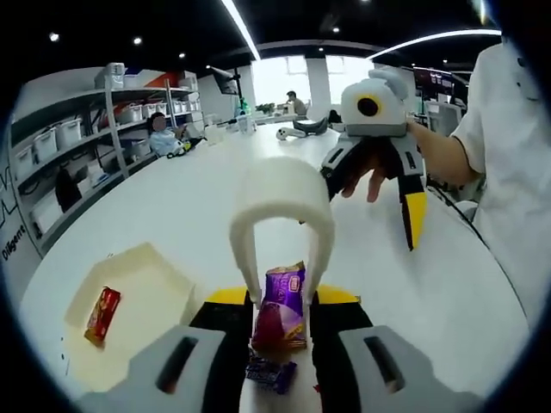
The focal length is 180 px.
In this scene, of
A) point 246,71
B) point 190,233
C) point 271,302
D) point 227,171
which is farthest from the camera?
point 246,71

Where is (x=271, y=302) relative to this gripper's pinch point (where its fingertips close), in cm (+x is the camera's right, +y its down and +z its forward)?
(-0.3, 2.1, -0.3)

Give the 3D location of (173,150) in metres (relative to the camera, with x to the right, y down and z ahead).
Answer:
(-0.631, -0.334, 0.914)

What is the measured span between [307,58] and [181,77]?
368.5cm

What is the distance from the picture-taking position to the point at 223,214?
0.29 metres

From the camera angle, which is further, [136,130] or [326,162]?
[136,130]

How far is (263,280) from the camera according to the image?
0.562ft

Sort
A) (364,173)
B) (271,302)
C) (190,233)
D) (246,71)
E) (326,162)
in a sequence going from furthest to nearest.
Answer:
1. (246,71)
2. (190,233)
3. (364,173)
4. (326,162)
5. (271,302)

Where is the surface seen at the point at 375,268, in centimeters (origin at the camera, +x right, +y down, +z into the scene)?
(9.9, 6.3, 16.0)

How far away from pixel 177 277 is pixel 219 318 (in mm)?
102

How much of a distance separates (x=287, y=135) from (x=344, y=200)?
23.00 inches

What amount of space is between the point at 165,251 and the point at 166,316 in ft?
0.38

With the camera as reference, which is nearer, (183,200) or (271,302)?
(271,302)

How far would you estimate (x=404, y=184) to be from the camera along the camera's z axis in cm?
14.5

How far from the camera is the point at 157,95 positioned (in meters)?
2.37

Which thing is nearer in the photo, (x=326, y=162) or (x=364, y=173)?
(x=326, y=162)

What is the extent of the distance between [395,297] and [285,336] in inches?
4.20

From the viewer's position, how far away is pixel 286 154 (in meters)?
0.55

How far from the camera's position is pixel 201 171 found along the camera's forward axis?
1.762ft

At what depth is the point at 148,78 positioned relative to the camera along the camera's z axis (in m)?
2.28

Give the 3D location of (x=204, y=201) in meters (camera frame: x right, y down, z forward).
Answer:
(-0.150, -0.009, 0.342)

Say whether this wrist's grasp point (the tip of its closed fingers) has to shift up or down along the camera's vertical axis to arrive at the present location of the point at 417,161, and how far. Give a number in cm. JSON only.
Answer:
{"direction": "up", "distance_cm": 9.8}

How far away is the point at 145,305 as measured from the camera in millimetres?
134

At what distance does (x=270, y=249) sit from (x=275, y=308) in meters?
0.10

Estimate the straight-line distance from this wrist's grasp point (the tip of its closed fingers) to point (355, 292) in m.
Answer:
0.08

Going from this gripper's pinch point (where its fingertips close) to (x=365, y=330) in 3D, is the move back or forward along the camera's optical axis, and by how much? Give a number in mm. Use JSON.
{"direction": "back", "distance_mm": 73}

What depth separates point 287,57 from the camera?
4.12 m
